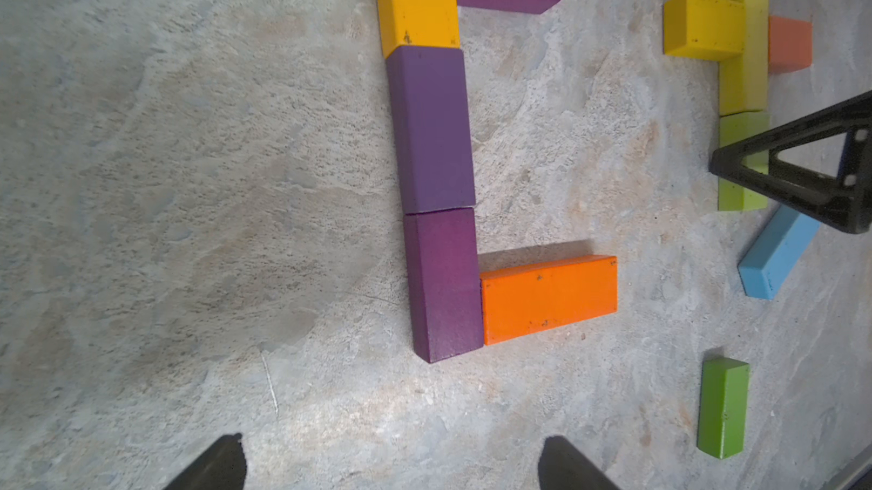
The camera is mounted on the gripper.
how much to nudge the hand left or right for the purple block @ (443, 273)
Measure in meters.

Right by 0.020 m.

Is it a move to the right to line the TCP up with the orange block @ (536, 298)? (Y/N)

Y.

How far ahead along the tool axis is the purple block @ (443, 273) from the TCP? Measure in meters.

0.064 m.

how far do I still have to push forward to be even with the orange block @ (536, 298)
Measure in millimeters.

77 mm.

